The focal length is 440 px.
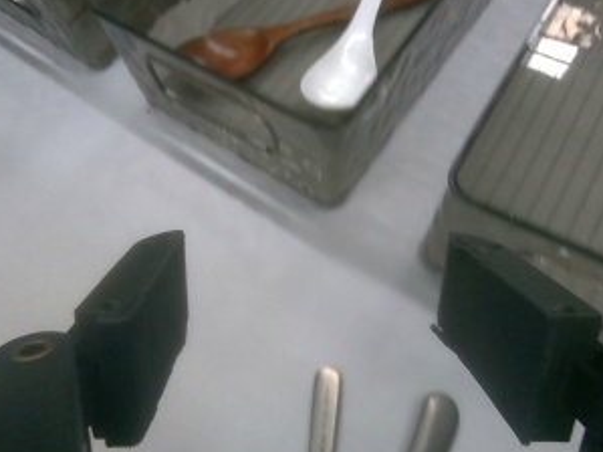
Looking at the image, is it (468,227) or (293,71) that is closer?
(468,227)

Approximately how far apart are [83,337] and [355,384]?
0.554 ft

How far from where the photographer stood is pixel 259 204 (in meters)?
0.251

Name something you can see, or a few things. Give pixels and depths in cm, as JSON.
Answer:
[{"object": "white spoon", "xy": [345, 69], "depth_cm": 26.4}, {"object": "brown wooden spoon", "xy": [251, 43], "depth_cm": 27.1}]

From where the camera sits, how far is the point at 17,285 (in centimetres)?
24.0

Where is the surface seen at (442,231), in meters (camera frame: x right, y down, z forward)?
(0.061, 0.002, 0.194)

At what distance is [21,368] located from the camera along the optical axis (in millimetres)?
59

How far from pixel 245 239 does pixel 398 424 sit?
4.73 inches

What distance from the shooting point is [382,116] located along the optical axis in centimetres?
21.6

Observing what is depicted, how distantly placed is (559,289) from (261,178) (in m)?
0.196

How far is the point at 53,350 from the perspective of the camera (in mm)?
63

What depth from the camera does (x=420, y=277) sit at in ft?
0.750

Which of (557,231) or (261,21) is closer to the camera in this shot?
(557,231)

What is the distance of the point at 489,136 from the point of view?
25.7cm

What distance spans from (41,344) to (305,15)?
29.2cm

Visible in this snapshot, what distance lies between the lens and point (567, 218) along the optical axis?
0.777 feet

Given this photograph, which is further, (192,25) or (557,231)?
(192,25)

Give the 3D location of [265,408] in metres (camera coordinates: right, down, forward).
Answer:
(-0.018, 0.088, 0.208)
